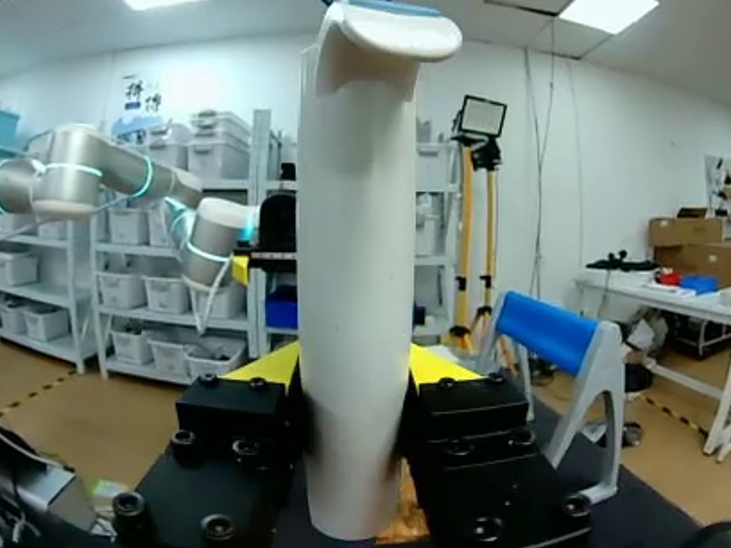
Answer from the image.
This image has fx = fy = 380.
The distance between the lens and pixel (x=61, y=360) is 7.2 ft.
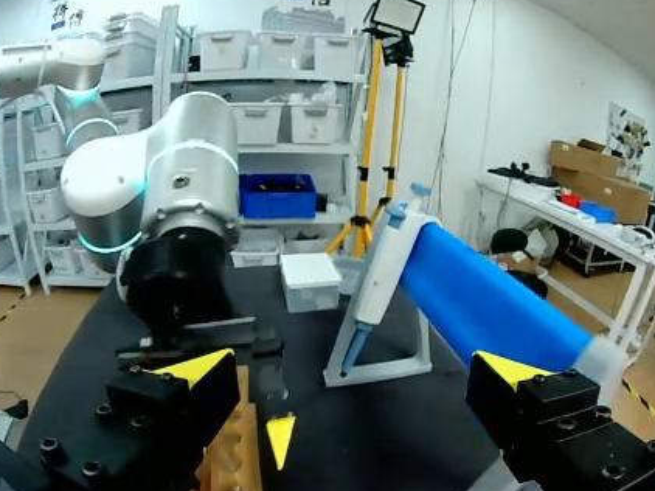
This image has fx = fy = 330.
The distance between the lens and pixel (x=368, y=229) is 6.2 ft.
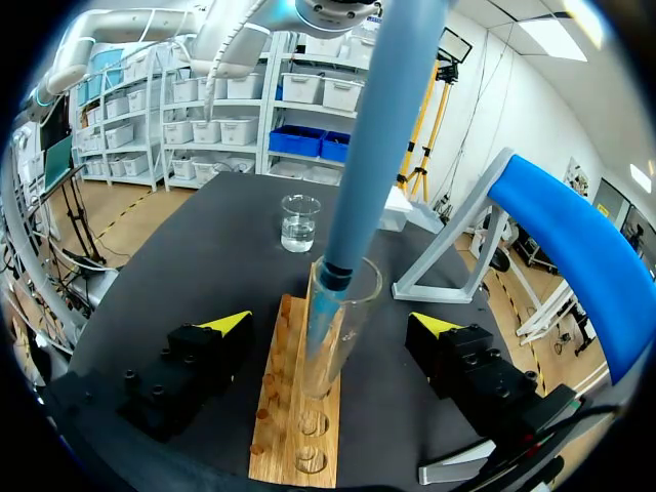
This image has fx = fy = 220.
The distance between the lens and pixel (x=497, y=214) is 0.8 ft.
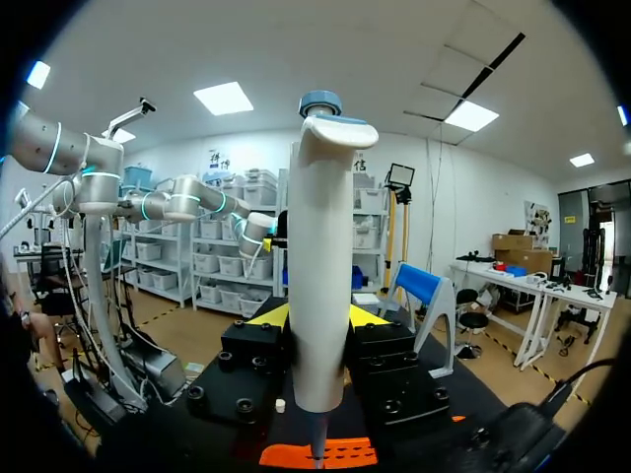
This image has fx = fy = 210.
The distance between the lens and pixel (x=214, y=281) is 8.5 ft.
